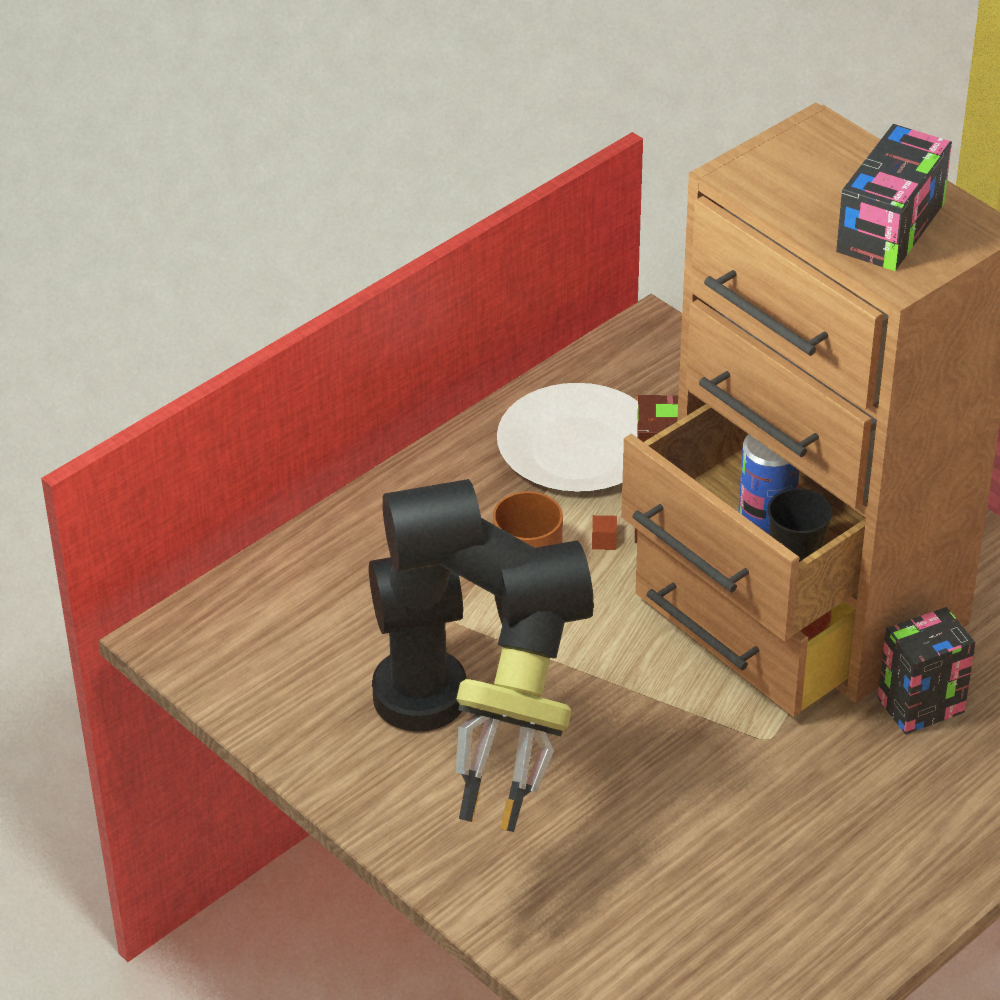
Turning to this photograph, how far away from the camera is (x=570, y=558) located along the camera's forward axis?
2.96 metres

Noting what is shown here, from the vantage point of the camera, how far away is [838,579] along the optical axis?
10.387ft

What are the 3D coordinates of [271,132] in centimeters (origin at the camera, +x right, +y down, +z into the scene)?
(-42.0, -67.6, 522.6)

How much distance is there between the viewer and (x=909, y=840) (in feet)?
10.35

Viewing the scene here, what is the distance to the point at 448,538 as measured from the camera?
9.634 feet

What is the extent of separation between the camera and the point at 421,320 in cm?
357.9

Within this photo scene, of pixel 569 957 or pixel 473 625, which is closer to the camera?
pixel 569 957

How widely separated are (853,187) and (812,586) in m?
0.47

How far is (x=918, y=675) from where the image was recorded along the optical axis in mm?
3204

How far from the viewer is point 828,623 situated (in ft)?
10.93

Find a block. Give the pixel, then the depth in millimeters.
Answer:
(604,532), 3472 millimeters

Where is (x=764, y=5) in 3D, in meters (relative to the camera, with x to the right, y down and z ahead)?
(0.513, -0.960, 5.514)

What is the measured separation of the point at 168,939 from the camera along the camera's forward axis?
3.88 meters

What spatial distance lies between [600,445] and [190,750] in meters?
0.67

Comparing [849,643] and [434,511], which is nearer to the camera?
[434,511]

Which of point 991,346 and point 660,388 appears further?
point 660,388

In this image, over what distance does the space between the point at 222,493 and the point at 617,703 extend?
56.0 cm

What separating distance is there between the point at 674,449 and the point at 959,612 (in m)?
0.40

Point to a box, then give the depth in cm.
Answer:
(925, 670), 320.4 cm
